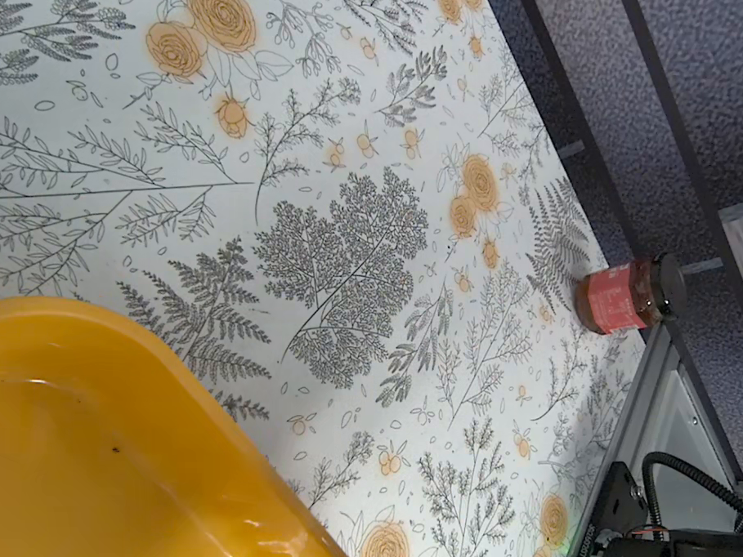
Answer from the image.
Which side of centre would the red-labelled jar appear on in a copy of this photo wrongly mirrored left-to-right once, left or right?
Left

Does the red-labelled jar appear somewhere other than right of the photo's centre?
No

